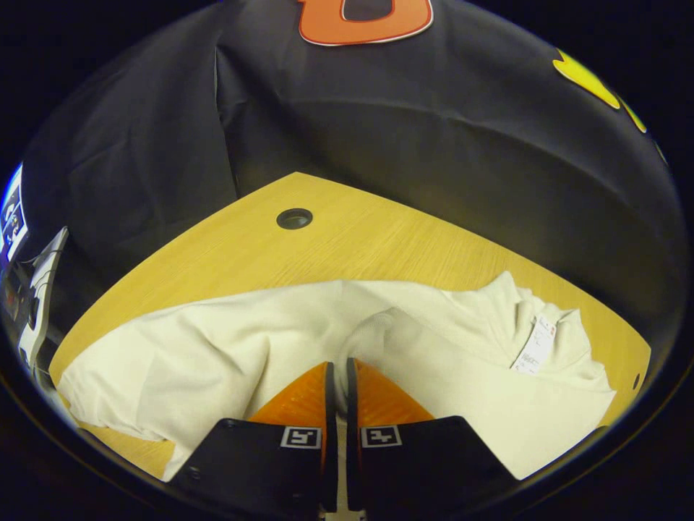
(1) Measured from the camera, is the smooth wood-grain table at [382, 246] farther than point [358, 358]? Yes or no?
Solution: Yes.
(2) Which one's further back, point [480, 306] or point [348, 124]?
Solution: point [348, 124]
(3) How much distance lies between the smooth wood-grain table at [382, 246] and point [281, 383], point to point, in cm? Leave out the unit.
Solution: 21.0
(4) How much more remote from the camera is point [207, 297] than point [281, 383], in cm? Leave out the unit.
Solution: 6.9
